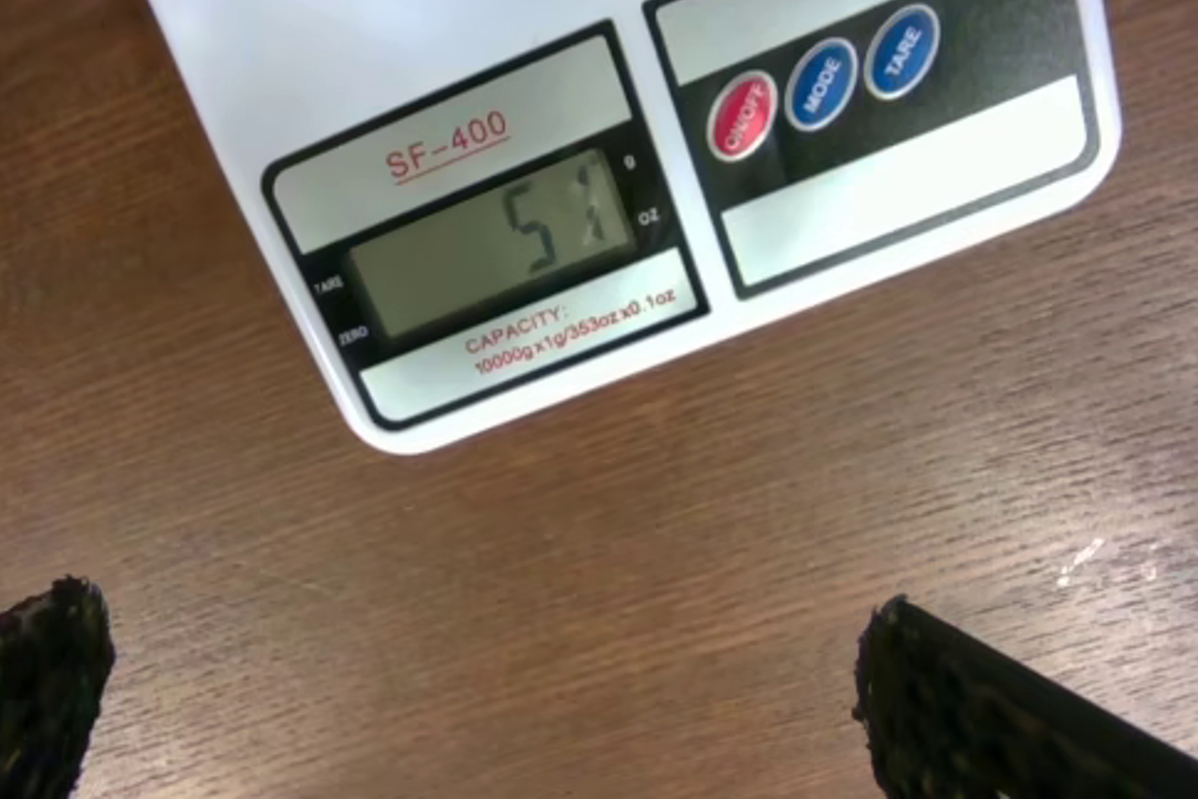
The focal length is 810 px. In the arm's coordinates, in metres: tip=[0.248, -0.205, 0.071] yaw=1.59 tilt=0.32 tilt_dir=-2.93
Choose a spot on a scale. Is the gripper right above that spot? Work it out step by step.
Scale: pixel (600, 129)
Spot straight below the gripper: (517, 458)
Error right in the image ≈ 0.014 m
Error up in the image ≈ 0.067 m
Image right, in the arm's axes = (cos(yaw), sin(yaw)) = (cos(1.59), sin(1.59)) = (-0.019, 1.000)
Image up, in the arm's axes = (-sin(yaw), cos(yaw)) = (-1.000, -0.019)
Move = error right × image right + error up × image up = 0.014 × (-0.019, 1.000) + 0.067 × (-1.000, -0.019) = (-0.067, 0.013) m
Goal = tip + move = (0.248, -0.205) + (-0.067, 0.013) = (0.181, -0.192) m
Distance to move = √((-0.067)² + 0.013²) = 0.068 m
Lined up (within 0.02 m)? 0.068 ≥ 0.02, so no
